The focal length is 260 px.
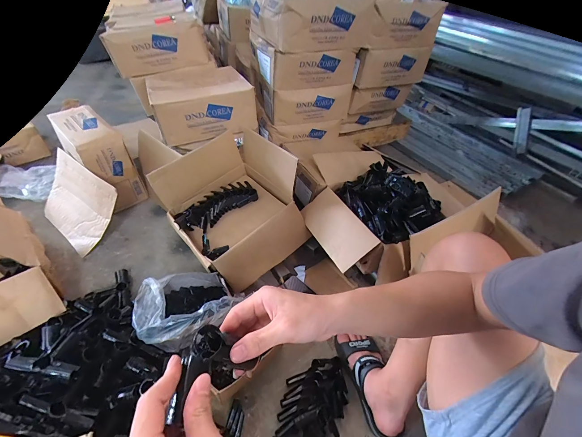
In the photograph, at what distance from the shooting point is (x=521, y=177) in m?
1.35

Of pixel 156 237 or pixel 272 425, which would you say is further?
pixel 156 237

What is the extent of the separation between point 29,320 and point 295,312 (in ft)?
2.38

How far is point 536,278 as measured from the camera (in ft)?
0.90

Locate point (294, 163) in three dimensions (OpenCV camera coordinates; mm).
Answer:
(11, -159, 757)

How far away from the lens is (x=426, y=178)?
1.03 m

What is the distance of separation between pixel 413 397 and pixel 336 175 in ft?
2.32

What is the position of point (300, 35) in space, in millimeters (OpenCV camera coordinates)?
(30, -562, 809)

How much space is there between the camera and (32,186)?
39.92 inches

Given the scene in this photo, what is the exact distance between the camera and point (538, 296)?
270 millimetres

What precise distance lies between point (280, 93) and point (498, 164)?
1280mm

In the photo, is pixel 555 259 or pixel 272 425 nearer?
pixel 555 259

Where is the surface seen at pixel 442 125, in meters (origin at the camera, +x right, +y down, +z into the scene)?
(0.983, -0.608, 1.715)

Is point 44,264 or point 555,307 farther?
point 44,264

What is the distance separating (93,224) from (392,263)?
962 mm

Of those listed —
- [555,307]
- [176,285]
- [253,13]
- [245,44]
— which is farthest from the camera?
[245,44]

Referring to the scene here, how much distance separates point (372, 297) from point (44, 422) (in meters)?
0.61

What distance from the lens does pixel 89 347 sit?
56.0 cm

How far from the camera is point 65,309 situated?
67.0 centimetres

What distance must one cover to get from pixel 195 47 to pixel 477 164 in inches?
59.80

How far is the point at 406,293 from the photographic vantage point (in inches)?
13.86

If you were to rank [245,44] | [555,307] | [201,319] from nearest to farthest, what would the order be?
[555,307] < [201,319] < [245,44]

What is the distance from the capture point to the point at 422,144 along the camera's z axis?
5.226ft
